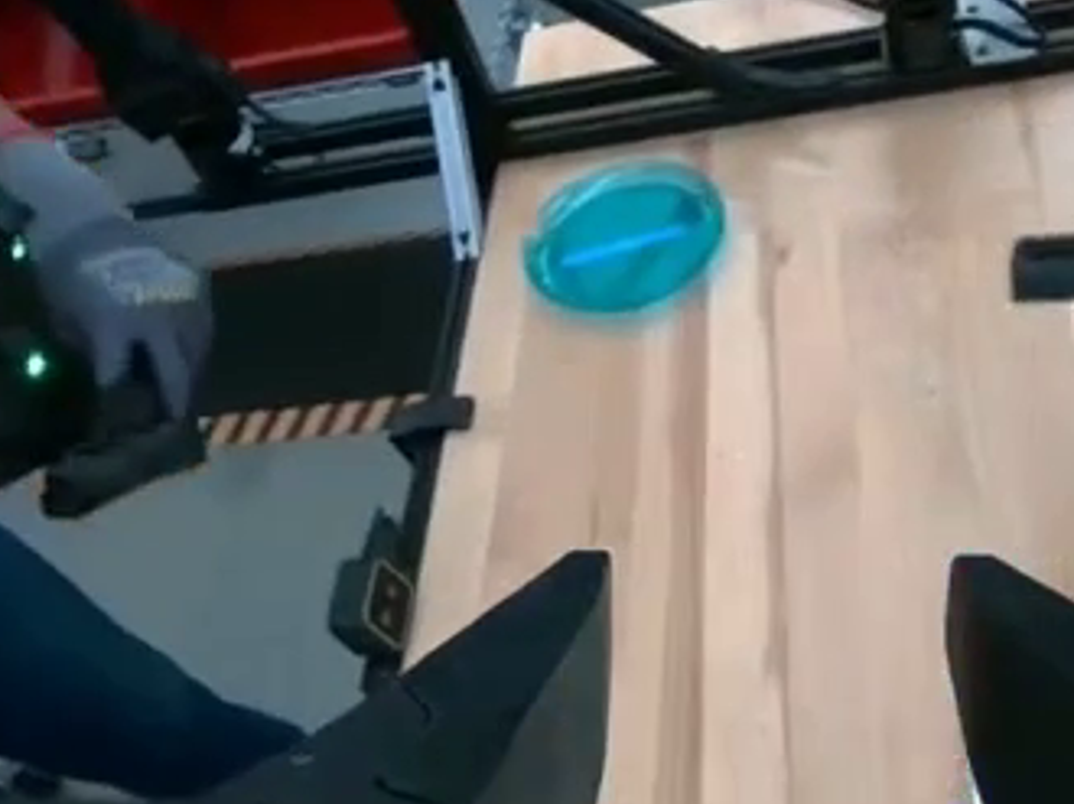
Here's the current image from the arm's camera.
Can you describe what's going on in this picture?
A gripper's two dark fingers point over a wooden tabletop holding a round teal dish-like object, while a person wearing a grey glove holds a dark device at the left.

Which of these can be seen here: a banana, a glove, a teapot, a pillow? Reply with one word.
Glove

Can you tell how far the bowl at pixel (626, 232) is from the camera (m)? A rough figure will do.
0.82 m

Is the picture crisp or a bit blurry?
A bit blurry

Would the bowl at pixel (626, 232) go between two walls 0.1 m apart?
no

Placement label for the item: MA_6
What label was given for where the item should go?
MA_6

